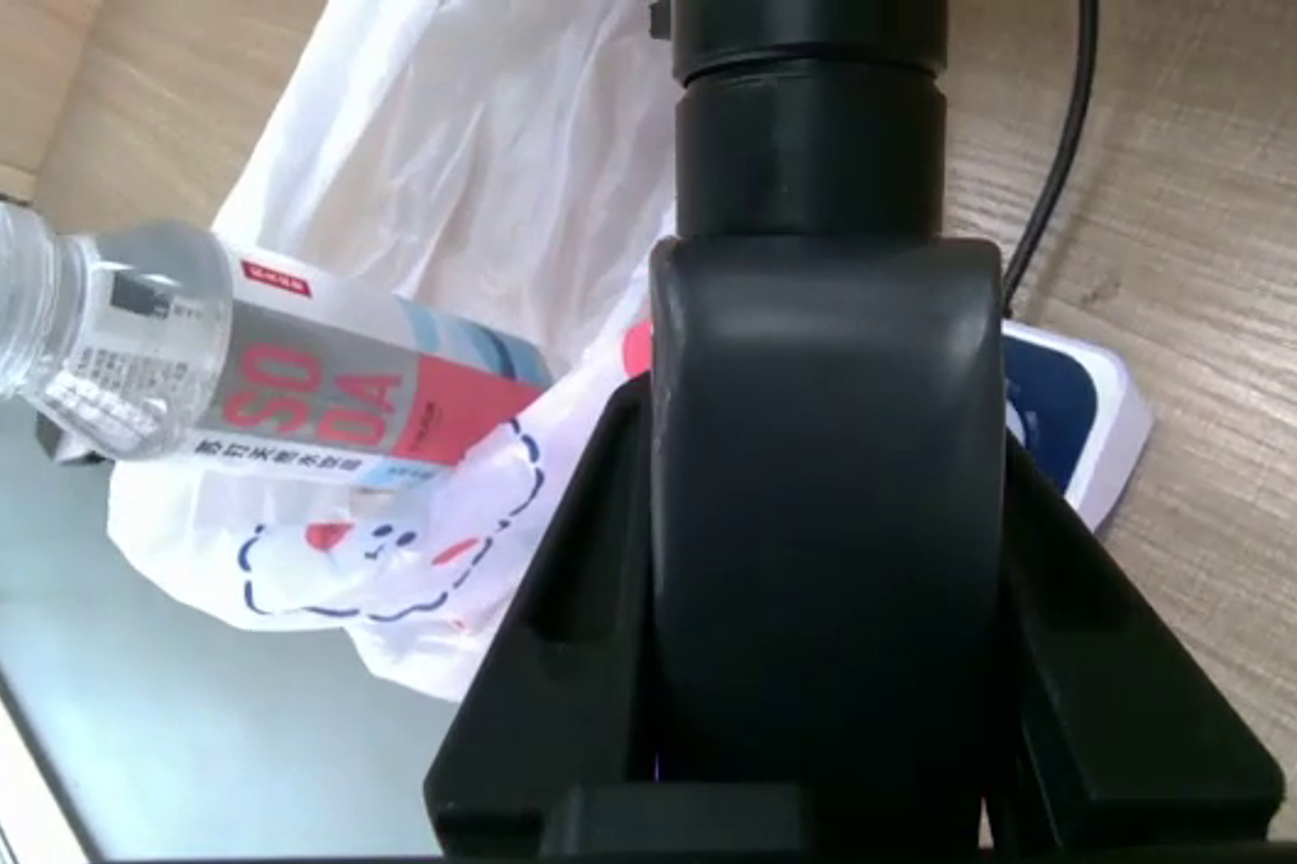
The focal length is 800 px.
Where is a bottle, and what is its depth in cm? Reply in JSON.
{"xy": [179, 343], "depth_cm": 17.1}
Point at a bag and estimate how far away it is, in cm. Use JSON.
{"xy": [458, 175], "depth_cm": 34.8}
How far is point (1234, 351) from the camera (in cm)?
21.0
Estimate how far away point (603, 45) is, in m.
0.313
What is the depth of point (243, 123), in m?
0.485
